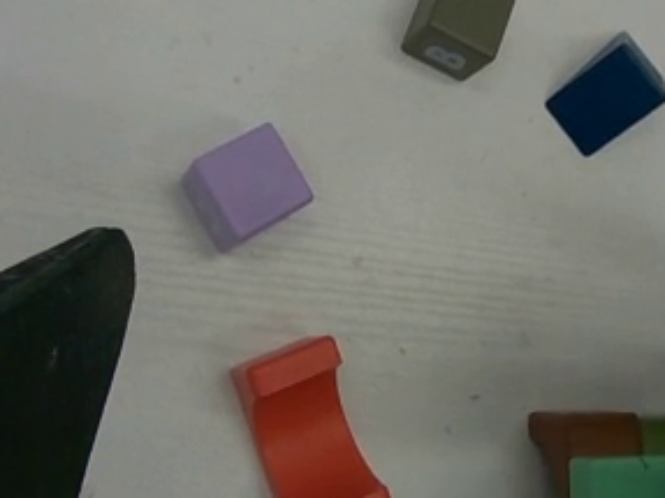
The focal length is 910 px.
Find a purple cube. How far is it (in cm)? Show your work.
Location: (251, 184)
Opposite edges: (198, 212), (292, 158)
Size in pixels = √((292 - 198)² + (212 - 158)²) = 108 px
Actual size ≈ 3.6 cm
Depth = focal length × actual size / size in pixels = 910 × 3.6 / 108 = 30.3 cm
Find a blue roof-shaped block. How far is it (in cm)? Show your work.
Location: (605, 93)
Opposite edges: (561, 129), (650, 62)
Size in pixels = √((650 - 561)² + (129 - 62)²) = 111 px
Actual size ≈ 4.4 cm
Depth = focal length × actual size / size in pixels = 910 × 4.4 / 111 = 36.1 cm
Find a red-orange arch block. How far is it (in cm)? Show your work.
Location: (311, 441)
Opposite edges: (259, 463), (351, 431)
Size in pixels = √((351 - 259)² + (463 - 431)²) = 97 px
Actual size ≈ 3.1 cm
Depth = focal length × actual size / size in pixels = 910 × 3.1 / 97 = 29.1 cm
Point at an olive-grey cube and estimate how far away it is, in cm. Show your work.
Location: (457, 17)
Opposite edges: (418, 3), (499, 43)
Size in pixels = √((499 - 418)² + (43 - 3)²) = 90 px
Actual size ≈ 3.4 cm
Depth = focal length × actual size / size in pixels = 910 × 3.4 / 90 = 34.4 cm
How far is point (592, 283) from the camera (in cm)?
36.0
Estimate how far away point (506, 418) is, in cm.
33.2
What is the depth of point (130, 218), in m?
0.298
